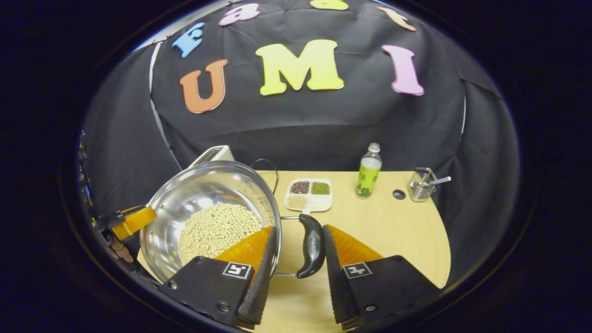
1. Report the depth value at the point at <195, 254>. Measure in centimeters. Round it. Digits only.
16
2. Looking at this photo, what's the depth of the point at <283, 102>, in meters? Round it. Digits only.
0.59
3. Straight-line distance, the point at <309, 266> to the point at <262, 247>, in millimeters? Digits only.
43
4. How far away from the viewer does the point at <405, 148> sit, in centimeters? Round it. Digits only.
61
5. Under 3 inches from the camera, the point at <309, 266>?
no
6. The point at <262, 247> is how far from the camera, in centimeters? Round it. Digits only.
10
